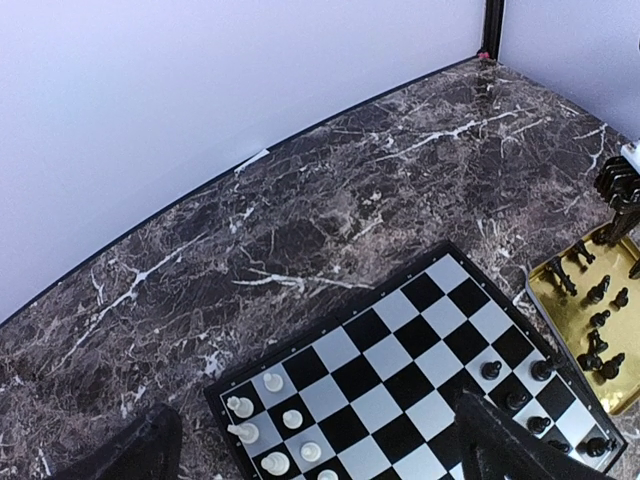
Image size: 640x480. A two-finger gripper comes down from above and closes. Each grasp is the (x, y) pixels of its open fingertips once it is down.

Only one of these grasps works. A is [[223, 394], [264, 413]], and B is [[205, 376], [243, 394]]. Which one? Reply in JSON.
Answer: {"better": "A", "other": "finger_hits_object"}

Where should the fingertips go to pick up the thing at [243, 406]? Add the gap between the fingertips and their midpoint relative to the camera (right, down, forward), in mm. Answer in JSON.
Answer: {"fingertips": [[218, 407], [265, 409]], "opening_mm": 43, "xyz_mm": [-60, 142, 264]}

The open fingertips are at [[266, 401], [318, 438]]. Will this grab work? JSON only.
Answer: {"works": true}

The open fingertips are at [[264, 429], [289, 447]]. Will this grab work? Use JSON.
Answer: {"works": false, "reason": "misses"}

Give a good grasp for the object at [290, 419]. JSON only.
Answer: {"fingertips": [[276, 409], [309, 429]]}

